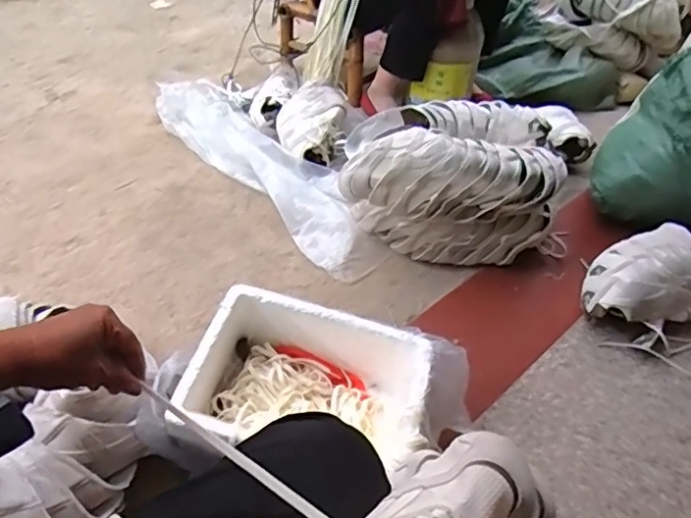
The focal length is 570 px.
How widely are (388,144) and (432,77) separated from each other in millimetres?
509

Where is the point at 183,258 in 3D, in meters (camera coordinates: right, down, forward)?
(-0.348, -0.001, 1.216)

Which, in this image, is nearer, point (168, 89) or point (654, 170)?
point (654, 170)

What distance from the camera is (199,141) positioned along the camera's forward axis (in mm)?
1432

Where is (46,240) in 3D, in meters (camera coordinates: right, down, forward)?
(-0.651, -0.040, 1.235)

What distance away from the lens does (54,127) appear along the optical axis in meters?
1.555

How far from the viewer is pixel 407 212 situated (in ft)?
3.730

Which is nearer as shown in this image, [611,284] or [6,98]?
[611,284]

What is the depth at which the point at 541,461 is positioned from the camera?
3.127 feet

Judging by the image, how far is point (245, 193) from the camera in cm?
138.4

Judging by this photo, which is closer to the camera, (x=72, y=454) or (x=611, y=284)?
(x=72, y=454)

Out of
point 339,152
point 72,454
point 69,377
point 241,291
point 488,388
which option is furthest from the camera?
point 339,152

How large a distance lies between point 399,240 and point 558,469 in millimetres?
542

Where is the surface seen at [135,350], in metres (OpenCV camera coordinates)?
(-0.183, 0.080, 0.494)

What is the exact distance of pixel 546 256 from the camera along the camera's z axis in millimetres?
1264

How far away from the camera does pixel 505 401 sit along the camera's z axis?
102.1 centimetres

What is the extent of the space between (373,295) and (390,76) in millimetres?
730

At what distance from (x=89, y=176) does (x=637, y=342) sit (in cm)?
129.8

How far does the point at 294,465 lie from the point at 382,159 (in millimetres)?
725

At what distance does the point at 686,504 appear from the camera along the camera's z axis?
947mm

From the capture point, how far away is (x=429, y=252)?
121.3cm

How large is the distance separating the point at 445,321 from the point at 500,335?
0.112m

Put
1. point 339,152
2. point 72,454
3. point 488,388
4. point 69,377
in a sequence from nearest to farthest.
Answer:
point 69,377 → point 72,454 → point 488,388 → point 339,152
